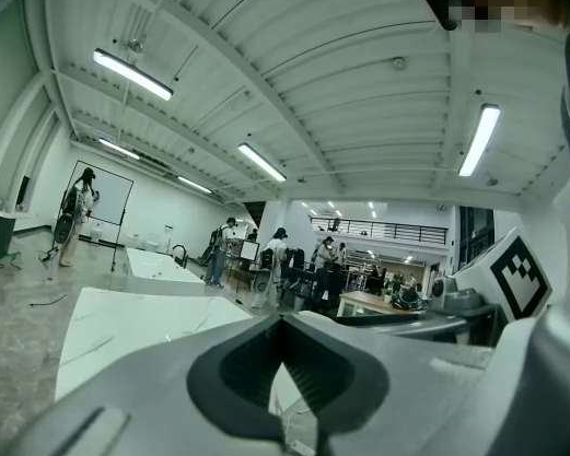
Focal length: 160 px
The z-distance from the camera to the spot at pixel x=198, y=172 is 4.3 metres.
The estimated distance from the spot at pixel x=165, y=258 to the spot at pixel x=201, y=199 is 3.2 metres.
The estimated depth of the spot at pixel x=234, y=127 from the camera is 2.4 metres.
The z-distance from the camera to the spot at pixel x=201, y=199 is 5.0 metres.
